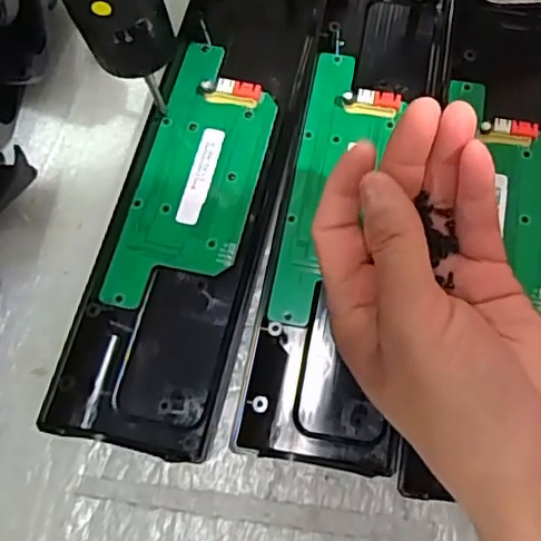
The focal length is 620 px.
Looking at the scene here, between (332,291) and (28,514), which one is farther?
(28,514)

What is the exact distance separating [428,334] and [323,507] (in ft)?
0.401

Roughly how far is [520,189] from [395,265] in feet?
0.414

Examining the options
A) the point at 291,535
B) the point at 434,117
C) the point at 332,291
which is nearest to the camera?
the point at 434,117

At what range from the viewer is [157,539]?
280mm

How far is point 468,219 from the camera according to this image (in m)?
0.216

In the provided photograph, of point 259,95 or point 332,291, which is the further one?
point 259,95

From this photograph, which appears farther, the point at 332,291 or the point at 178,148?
the point at 178,148

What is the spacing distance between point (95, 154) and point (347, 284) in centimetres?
16.5

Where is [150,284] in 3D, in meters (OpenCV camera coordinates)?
(-0.054, 0.004, 0.299)

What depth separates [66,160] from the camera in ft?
1.066

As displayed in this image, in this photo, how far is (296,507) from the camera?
277mm

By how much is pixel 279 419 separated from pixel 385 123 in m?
0.147

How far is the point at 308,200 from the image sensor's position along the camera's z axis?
296 millimetres

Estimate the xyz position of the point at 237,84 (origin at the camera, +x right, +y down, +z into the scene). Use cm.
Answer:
(-1.6, -9.4, 30.5)

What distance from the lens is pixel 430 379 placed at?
185mm

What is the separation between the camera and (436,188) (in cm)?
21.8

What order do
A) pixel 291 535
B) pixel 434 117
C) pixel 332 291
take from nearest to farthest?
1. pixel 434 117
2. pixel 332 291
3. pixel 291 535

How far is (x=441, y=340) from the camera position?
0.183 meters

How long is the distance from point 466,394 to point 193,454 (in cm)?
13.7

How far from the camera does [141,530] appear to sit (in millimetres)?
281

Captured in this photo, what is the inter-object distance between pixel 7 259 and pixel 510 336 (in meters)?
0.234

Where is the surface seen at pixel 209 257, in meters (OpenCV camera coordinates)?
(-0.027, -0.007, 0.292)
